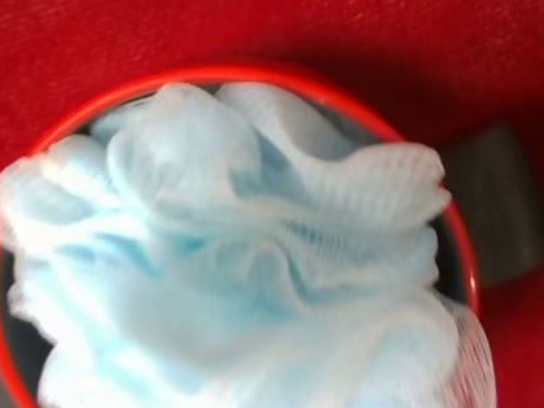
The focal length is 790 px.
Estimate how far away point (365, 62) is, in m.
0.27
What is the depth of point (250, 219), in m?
0.18
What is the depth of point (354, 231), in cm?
18.9
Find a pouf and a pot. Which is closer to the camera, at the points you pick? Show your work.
Pouf: at (242, 320), depth: about 18.2 cm
Pot: at (216, 75), depth: about 20.9 cm
Depths: 18.2 < 20.9
Answer: pouf
